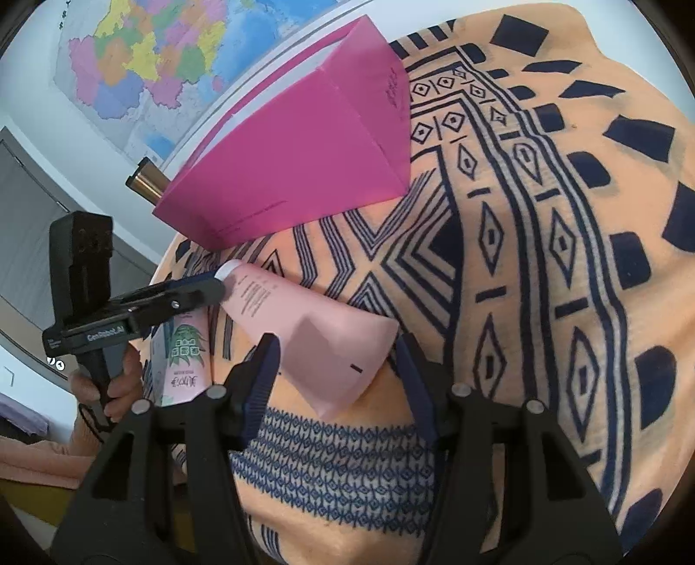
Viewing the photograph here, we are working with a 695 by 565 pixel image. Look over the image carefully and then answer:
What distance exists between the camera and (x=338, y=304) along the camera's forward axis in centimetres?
14.5

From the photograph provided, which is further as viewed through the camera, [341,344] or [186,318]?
[186,318]

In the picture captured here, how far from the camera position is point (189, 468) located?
0.145ft

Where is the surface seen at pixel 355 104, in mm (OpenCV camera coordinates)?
(11, -97, 132)

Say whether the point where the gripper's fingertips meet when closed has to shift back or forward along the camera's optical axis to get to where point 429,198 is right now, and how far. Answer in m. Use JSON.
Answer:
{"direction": "forward", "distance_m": 0.033}

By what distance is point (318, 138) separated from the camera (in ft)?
0.50

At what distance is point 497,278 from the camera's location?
0.359 ft

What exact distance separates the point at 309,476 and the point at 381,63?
1.024 feet

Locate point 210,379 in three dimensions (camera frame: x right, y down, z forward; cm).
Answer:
(-10.8, 9.1, 19.7)

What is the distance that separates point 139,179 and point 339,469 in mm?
629

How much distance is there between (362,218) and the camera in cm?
19.3

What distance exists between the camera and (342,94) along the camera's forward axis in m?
0.12

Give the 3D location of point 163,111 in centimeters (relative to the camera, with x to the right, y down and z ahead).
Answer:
(-40.5, -37.7, 44.1)

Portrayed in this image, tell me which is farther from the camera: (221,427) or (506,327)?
(506,327)

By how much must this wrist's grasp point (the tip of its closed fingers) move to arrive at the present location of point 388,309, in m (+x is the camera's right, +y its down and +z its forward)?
(0.026, -0.017, 0.010)

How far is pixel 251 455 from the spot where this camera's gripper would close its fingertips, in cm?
9.6

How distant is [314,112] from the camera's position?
13.4cm

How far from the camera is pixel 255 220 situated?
249 millimetres

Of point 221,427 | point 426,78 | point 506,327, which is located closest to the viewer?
point 221,427

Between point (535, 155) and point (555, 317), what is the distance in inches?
4.23

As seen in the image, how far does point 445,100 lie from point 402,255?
0.639ft

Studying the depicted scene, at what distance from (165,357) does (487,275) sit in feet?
0.98

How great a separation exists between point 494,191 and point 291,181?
0.14 m

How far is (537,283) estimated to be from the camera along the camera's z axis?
0.311 feet

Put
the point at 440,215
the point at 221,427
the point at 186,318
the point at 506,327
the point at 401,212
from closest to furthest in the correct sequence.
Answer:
1. the point at 221,427
2. the point at 506,327
3. the point at 440,215
4. the point at 401,212
5. the point at 186,318

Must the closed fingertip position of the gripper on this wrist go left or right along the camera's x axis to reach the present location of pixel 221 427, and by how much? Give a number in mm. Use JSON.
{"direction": "left", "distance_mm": 35}
